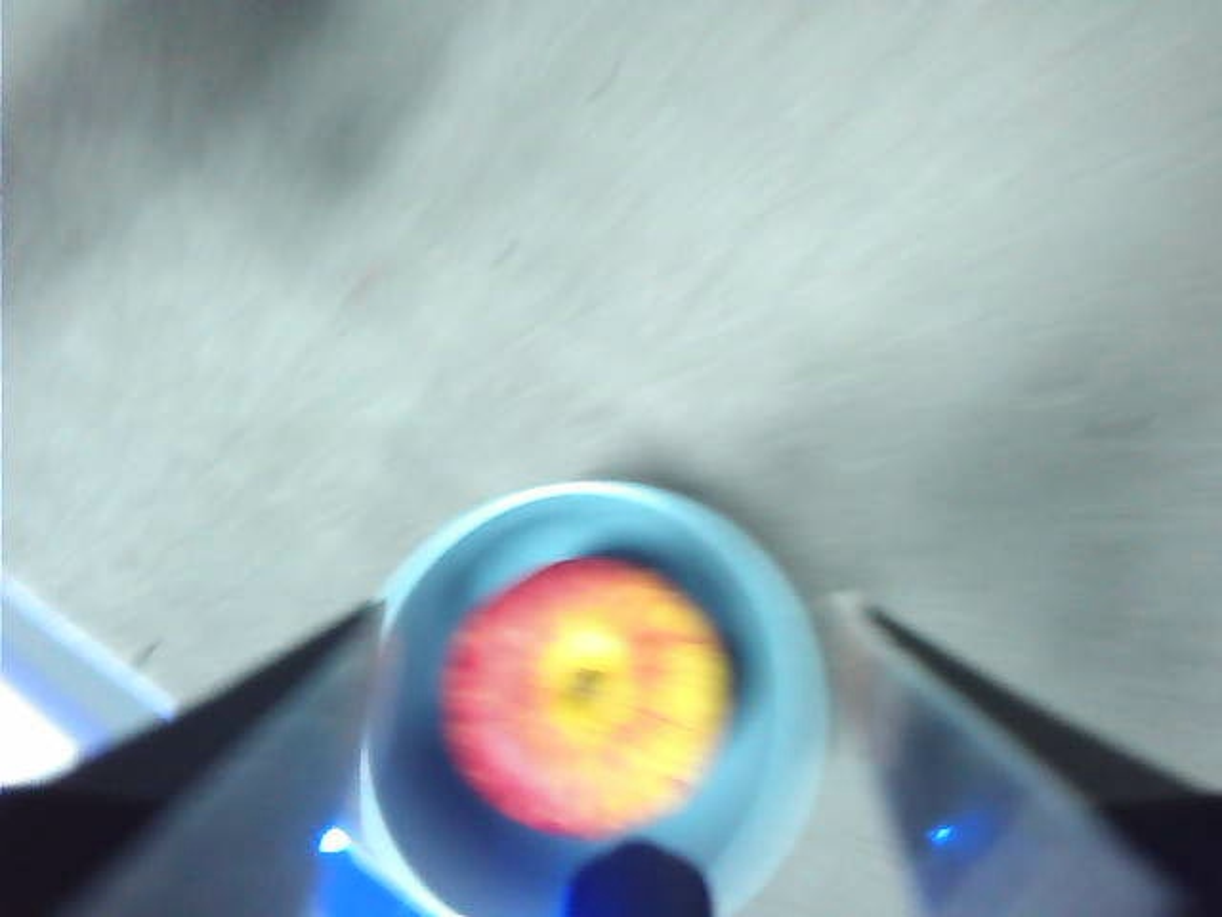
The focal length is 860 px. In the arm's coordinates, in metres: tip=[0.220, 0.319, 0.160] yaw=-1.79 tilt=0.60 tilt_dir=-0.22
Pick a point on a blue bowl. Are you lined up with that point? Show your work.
Blue bowl: pixel (455, 858)
Going straight down, the gripper lands at: (623, 633)
Error right in the picture ≈ -0.043 m
Error up in the picture ≈ -0.059 m
Picture right, in the arm's axes = (cos(yaw), sin(yaw)) = (cos(-1.79), sin(-1.79)) = (-0.217, -0.976)
Picture up, in the arm's axes = (-sin(yaw), cos(yaw)) = (0.976, -0.217)
Move = error right · picture right + error up · picture up = -0.043 · (-0.217, -0.976) + (-0.059) · (0.976, -0.217) = (-0.048, 0.055) m
Goal = tip + move = (0.220, 0.319) + (-0.048, 0.055) = (0.172, 0.374) m
Distance to move = √((-0.048)² + 0.055²) = 0.073 m
Lined up (within 0.02 m)? 0.073 ≥ 0.02, so no
